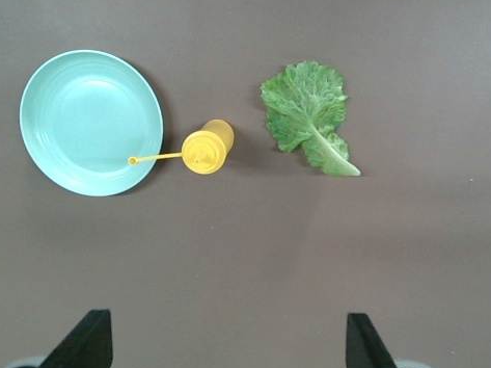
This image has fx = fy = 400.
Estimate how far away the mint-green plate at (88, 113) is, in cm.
55.0
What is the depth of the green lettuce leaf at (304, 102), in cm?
53.2
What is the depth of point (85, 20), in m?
0.539
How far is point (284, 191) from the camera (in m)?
0.584
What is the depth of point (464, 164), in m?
0.566
